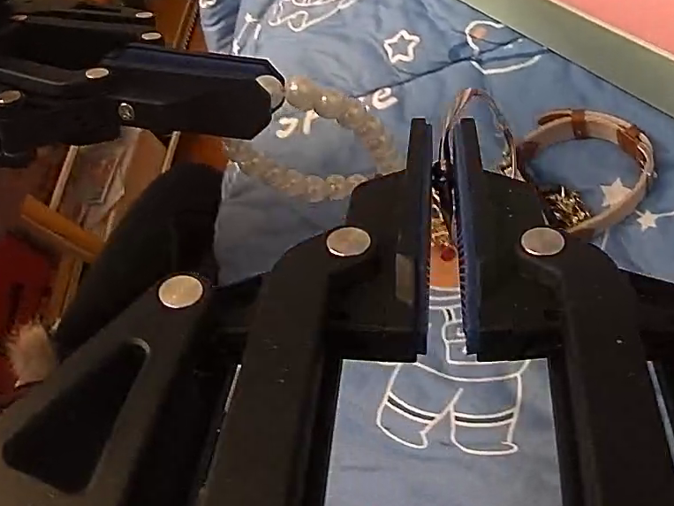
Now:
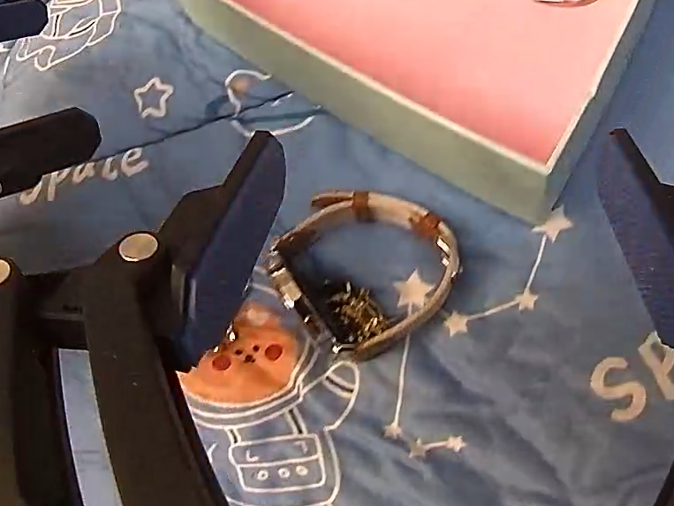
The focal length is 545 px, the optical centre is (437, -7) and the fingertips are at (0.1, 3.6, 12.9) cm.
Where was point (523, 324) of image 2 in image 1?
out of view
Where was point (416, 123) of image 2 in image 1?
[624, 47]
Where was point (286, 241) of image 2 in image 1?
[518, 149]
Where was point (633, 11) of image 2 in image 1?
out of view
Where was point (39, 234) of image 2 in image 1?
[294, 160]
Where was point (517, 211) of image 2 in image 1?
out of view
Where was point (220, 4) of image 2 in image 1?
out of view
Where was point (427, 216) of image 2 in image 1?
[630, 128]
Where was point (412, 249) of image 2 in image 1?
[617, 159]
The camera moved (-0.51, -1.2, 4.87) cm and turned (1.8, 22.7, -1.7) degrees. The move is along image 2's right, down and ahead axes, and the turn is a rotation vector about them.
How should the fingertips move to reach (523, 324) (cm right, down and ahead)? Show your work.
Same point in image 1: out of view, so can't triangulate
Depth ≈ 15.4 cm
Right of the camera ≈ 2.8 cm
Down from the camera ≈ 10.9 cm
From the fingertips = (right, down, depth) - fingertips = (2.8, 10.9, 15.4) - (0.1, 3.6, 12.9) = (2.7, 7.3, 2.5) cm
If I closed now, would that point be between the fingertips? no
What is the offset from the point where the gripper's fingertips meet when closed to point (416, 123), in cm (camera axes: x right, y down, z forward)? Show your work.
Same point in image 1: (624, 47)
Lens distortion: small
Corrected for the turn = (624, 47) rotated by (-1.8, -22.7, 1.7) degrees = (400, 63)
Disparity in y = 63 - 123 = -60 px
Pixels from centre = 63 - (-7) = 70 px
Depth = (focal length · move down - pixels from centre · move ahead) / disparity = (545 · (-1.2) - 70 · 4.87) / (-60) = (-654 - 340.9) / (-60) = -994.9 / (-60) = 16.6 cm
Right of the camera ≈ -0.7 cm
Down from the camera ≈ 4.1 cm
From the fingertips = (right, down, depth) - fingertips = (-0.7, 4.1, 16.6) - (0.1, 3.6, 12.9) = (-0.8, 0.5, 3.7) cm
If I closed now, would that point be between the fingertips? no
